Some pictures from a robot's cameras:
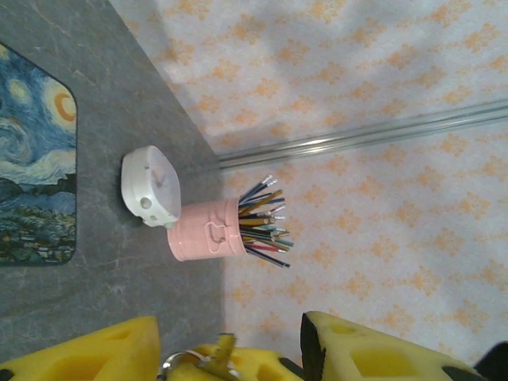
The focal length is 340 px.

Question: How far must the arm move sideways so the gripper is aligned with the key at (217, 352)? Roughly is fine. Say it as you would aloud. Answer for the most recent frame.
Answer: Left six millimetres.

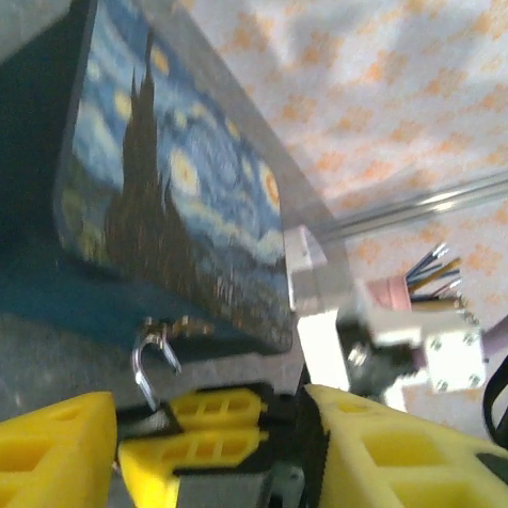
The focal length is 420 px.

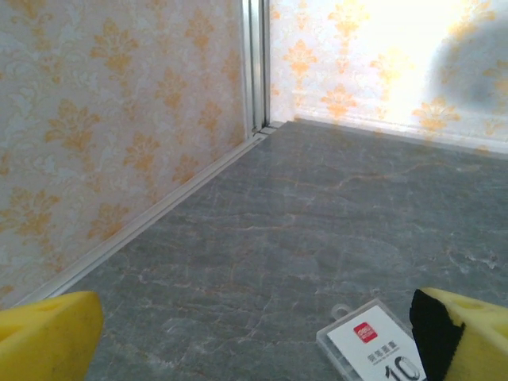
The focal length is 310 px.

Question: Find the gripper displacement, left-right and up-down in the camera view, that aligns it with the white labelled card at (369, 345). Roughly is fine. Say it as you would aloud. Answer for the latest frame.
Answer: Right seventy-four millimetres; down one hundred two millimetres.

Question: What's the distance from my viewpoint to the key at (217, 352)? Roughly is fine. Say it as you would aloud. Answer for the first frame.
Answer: One hundred eighteen millimetres.

